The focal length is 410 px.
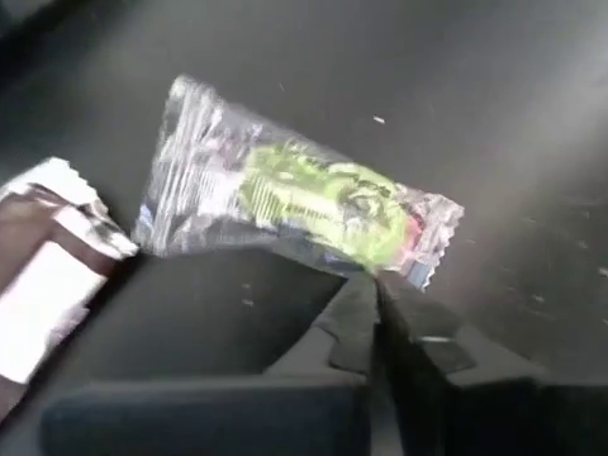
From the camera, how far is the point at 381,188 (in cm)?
10.9

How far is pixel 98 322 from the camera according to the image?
106 mm

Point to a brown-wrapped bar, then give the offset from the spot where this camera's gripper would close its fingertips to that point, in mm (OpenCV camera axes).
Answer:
[4, 304], offset (-82, -1, -16)

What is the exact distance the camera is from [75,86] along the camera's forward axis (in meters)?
0.115

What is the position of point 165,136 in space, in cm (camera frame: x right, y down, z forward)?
(-3.7, -2.5, 11.3)

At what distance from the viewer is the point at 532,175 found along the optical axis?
0.116 meters

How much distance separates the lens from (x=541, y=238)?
113mm

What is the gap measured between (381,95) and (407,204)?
0.034 metres

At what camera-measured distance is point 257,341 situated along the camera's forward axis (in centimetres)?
10.6

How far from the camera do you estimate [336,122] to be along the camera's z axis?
11.6cm

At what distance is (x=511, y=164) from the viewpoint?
116 millimetres

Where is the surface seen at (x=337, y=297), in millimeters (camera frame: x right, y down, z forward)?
(7, 15, 88)

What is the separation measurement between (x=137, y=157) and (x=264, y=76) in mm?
41

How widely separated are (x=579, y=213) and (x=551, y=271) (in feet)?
0.065

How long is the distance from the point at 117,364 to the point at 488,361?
8.7 cm
